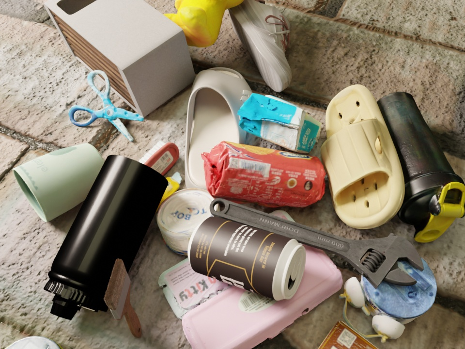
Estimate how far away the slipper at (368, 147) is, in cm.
63.7
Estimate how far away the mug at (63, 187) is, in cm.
63.4
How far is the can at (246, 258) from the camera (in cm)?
52.5
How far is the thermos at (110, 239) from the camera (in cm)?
55.5
